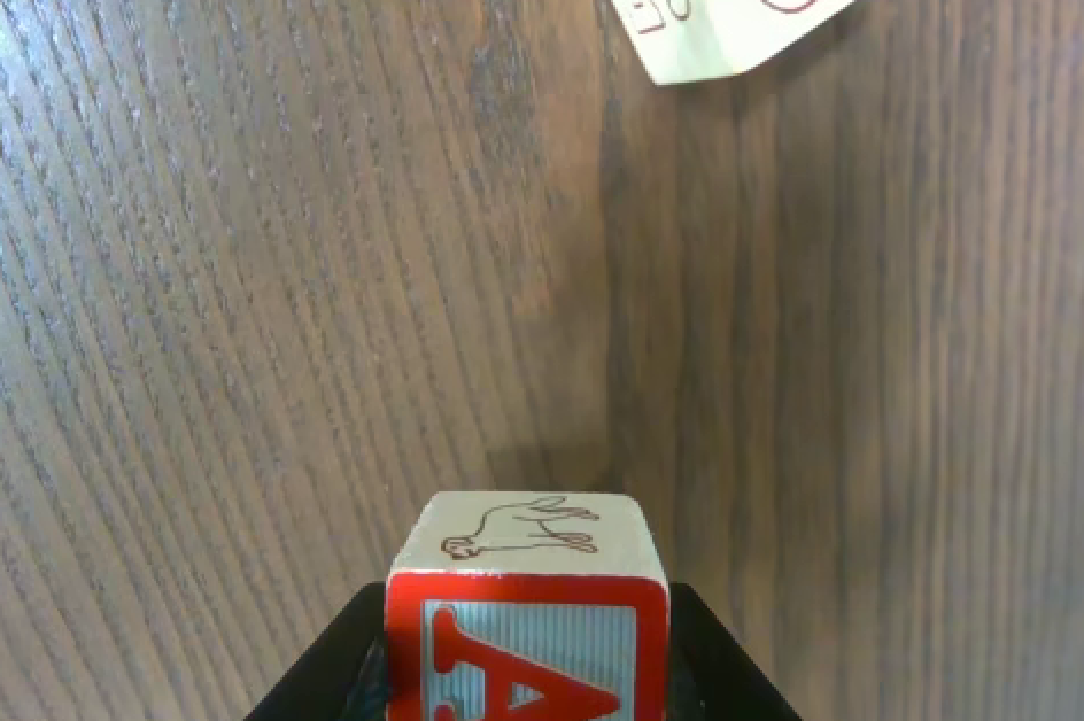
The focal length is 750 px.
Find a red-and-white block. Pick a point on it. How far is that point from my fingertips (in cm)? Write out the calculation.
Where the fingertips would meet: pixel (510, 626), depth ≈ 9.5 cm
Red-and-white block: pixel (524, 593), depth ≈ 7.6 cm
Ahead = object depth - fingertip depth = 7.6 - 9.5 = -1.9 cm
Right of the fingertips ≈ 0.2 cm
Down from the fingertips ≈ -1.0 cm
Straight-line distance = √(ahead² + right² + down²) = √((-1.9)² + 0.2² + (-1.0)²) = 2.2 cm
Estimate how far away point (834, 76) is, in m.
0.14
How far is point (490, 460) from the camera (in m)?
0.14
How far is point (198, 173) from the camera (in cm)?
11.1
